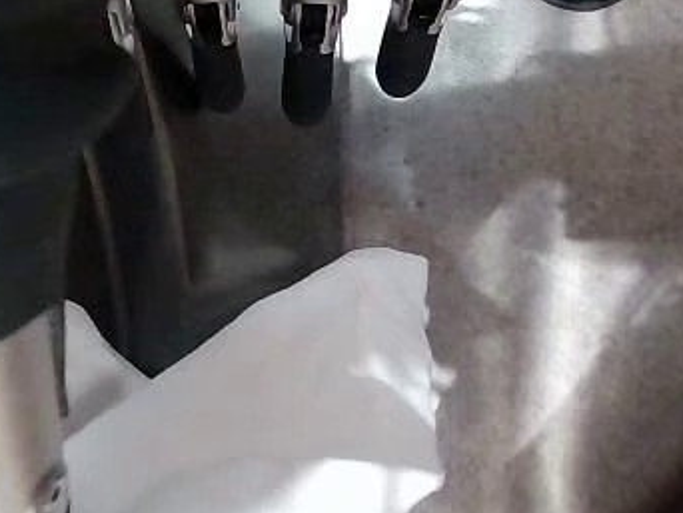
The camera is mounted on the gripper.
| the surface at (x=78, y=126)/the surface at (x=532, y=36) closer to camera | the surface at (x=78, y=126) |
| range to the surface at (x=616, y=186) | 459 millimeters |
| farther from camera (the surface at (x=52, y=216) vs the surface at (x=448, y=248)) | the surface at (x=448, y=248) |
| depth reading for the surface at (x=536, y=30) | 453 millimeters |
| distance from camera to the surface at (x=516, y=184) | 468 millimeters |
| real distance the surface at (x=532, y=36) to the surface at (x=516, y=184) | 98 millimeters |
